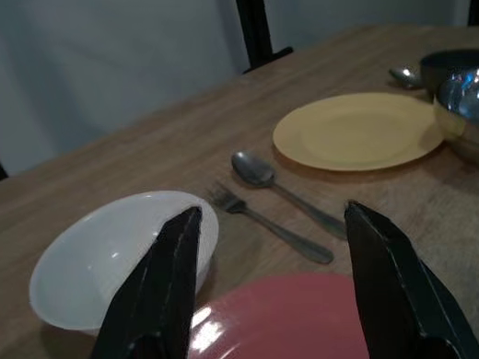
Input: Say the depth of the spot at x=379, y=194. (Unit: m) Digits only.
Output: 0.390
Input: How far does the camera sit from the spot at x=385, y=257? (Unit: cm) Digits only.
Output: 8.1
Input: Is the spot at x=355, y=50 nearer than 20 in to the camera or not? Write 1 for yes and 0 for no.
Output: 0
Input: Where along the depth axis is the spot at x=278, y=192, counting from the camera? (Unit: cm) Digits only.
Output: 42.9
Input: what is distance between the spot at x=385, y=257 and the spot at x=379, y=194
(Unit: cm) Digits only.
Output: 32.9
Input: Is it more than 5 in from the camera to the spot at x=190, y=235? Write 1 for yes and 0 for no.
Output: 0
